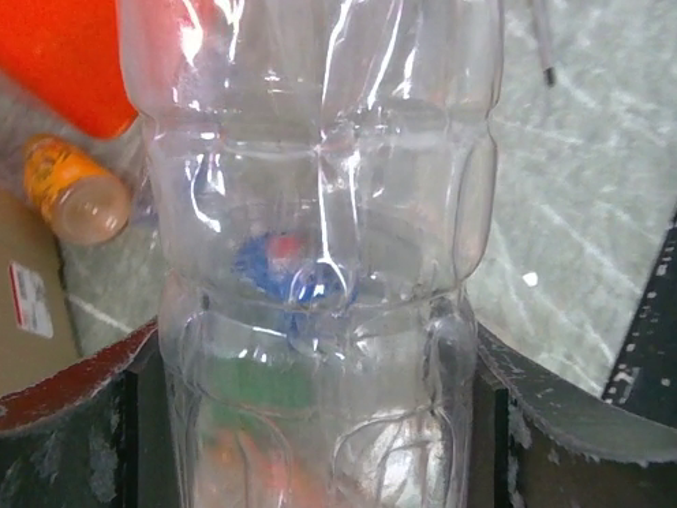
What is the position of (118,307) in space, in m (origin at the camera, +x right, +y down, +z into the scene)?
(-0.180, 0.044, 0.487)

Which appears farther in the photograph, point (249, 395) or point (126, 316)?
point (126, 316)

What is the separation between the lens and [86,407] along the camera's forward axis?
3.11 inches

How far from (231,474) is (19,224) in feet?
1.368

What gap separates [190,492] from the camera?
121mm

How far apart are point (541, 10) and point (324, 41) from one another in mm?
463

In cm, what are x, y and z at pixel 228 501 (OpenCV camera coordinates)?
(-2.2, 4.9, 11.9)

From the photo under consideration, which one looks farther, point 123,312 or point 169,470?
point 123,312

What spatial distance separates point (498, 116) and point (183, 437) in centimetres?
41.7

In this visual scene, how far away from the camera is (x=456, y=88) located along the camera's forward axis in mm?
106

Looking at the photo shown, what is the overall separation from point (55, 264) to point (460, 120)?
0.466 meters

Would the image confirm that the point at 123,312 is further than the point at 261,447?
Yes

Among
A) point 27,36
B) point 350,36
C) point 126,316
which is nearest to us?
point 350,36

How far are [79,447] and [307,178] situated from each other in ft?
0.186

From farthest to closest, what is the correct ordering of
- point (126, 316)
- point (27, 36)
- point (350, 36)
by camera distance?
point (126, 316)
point (27, 36)
point (350, 36)

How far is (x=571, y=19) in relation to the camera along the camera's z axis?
48.6cm

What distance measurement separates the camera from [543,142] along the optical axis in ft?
1.498

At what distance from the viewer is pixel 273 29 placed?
0.101 meters

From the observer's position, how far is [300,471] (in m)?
0.116

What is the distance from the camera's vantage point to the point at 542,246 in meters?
0.432

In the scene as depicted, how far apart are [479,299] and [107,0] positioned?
1.192 feet

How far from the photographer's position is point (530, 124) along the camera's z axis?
18.27 inches

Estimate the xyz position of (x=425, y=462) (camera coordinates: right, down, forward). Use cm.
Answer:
(1.8, 4.2, 11.9)
